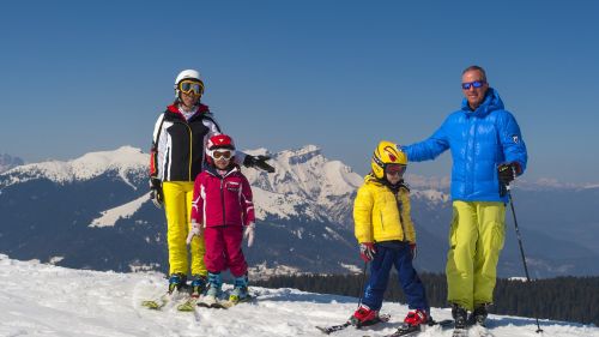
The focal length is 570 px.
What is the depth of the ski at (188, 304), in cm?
930.5
